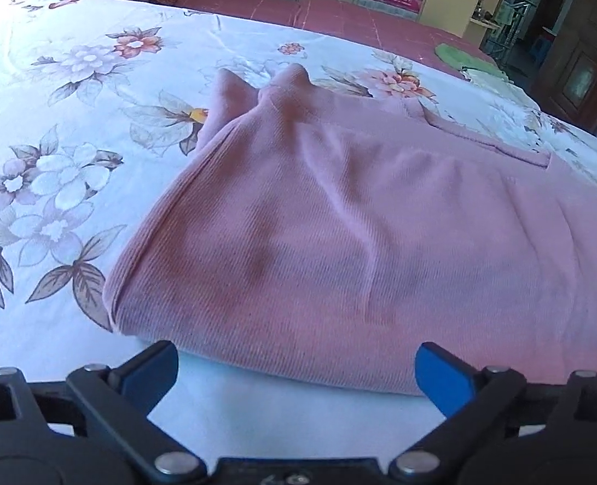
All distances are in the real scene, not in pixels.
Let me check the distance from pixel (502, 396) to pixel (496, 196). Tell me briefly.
Looks like 241 mm.

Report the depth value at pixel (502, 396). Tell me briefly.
80 mm, roughly.

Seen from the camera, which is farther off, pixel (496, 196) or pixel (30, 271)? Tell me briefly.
That would be pixel (496, 196).

